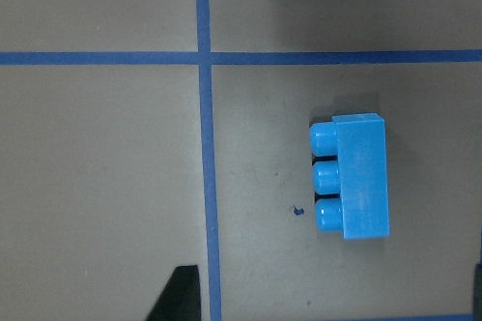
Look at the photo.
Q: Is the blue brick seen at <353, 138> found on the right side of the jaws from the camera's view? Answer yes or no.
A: Yes
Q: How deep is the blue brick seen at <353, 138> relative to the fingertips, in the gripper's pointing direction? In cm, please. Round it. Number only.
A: 18
